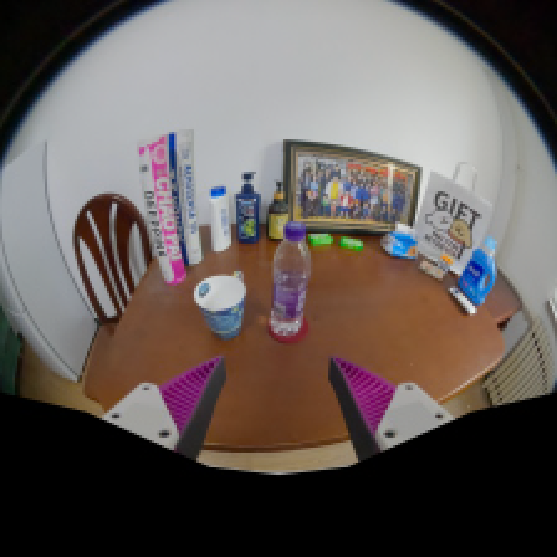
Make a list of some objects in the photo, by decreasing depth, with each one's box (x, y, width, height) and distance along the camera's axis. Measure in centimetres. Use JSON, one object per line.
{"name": "framed group photo", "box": [283, 139, 137, 95], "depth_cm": 74.2}
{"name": "bright green object", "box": [308, 234, 25, 12], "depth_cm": 73.8}
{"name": "bright green object", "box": [341, 236, 22, 15], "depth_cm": 73.7}
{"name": "blue white tissue pack", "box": [380, 224, 38, 35], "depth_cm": 70.2}
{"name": "dark blue pump bottle", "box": [236, 172, 25, 72], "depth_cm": 63.1}
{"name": "brown wooden chair", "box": [72, 194, 80, 132], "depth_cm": 61.7}
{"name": "blue white mug", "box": [194, 274, 52, 67], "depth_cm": 42.4}
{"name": "clear plastic bottle", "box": [271, 221, 40, 117], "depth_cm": 32.1}

